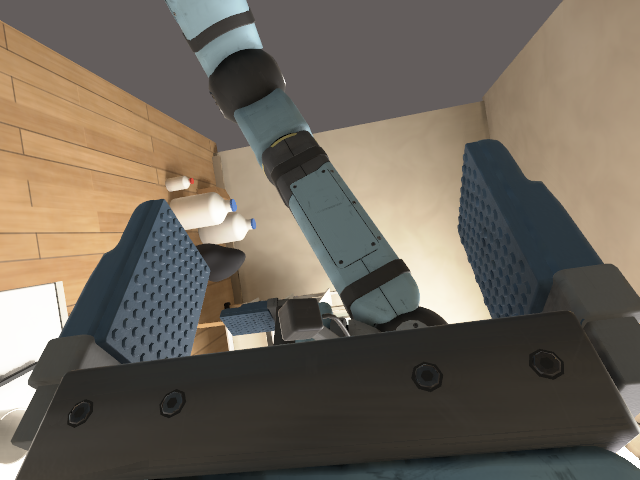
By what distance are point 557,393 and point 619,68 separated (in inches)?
99.23

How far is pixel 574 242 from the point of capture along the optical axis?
0.079 meters

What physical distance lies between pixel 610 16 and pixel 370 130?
7.674 feet

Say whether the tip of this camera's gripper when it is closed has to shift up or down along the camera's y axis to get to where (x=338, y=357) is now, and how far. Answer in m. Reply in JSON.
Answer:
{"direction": "down", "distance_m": 0.029}

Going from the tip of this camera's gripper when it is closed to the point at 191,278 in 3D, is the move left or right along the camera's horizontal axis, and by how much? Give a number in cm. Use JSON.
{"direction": "left", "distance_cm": 4.5}

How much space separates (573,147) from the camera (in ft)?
7.936

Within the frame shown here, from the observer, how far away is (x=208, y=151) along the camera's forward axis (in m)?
4.179

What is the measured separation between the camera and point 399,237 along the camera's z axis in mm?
4046

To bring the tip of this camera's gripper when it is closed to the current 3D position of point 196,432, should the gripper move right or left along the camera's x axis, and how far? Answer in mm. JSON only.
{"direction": "left", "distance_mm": 20}

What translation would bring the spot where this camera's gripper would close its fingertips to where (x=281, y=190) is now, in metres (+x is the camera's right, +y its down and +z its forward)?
(-0.042, -0.046, 0.289)

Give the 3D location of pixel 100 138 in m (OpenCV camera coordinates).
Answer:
(-1.415, -0.654, 2.449)

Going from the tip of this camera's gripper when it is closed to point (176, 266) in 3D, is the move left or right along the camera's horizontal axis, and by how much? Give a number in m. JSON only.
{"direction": "left", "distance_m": 0.046}

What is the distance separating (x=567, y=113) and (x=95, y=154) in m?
3.000

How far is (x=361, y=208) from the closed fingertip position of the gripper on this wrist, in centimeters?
25.8

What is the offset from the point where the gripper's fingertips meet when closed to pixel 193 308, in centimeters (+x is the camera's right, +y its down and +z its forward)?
(-4.3, 3.2, 0.1)

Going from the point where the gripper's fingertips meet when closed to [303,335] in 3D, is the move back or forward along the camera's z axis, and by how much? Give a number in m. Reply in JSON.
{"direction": "forward", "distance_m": 0.133}

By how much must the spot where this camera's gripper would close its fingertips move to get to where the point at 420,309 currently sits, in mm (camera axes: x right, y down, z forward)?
(88, 69, 202)

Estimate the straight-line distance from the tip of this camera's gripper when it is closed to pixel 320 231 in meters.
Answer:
0.246

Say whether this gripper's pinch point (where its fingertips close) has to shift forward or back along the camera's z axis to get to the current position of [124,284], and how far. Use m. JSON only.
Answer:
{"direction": "back", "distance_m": 0.032}

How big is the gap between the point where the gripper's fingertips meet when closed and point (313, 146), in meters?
0.315
